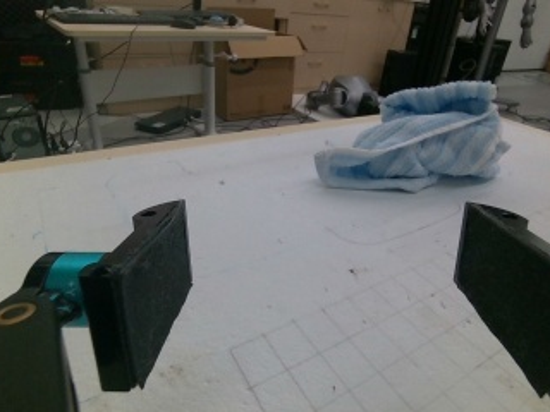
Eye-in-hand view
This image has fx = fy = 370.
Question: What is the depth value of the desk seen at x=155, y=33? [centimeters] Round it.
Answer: Somewhere near 145 centimeters.

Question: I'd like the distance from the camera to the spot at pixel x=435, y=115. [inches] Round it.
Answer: Looks like 14 inches.

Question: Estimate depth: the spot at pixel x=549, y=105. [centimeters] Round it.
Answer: Roughly 320 centimeters.

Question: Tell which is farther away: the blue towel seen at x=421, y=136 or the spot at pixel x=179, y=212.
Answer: I think the blue towel seen at x=421, y=136.

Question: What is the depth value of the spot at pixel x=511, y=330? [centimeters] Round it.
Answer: Its depth is about 8 centimeters.

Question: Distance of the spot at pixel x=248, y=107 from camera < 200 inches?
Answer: yes

